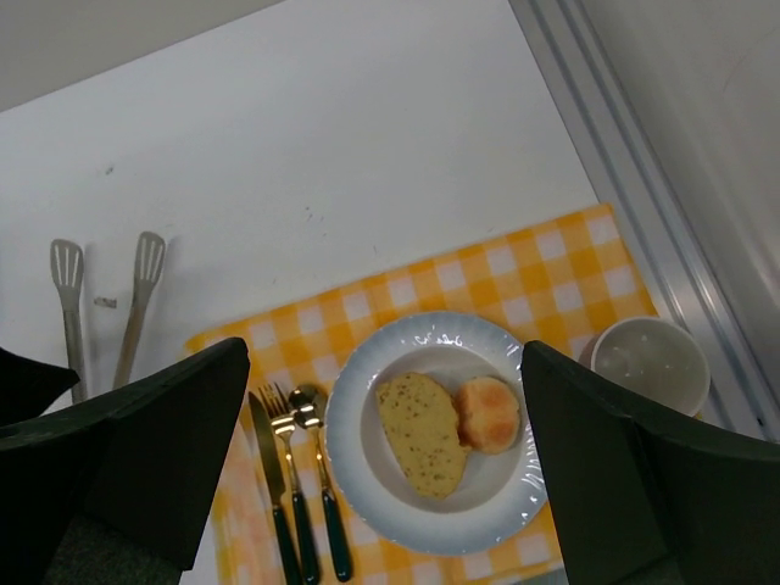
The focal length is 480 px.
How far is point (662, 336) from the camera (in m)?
0.38
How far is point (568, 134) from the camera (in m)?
0.51
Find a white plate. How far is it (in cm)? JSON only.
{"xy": [453, 347], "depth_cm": 44.5}
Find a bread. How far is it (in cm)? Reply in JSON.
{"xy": [418, 414], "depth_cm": 41.4}
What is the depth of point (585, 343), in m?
0.45
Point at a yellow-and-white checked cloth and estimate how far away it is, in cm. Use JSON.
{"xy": [553, 280], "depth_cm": 45.8}
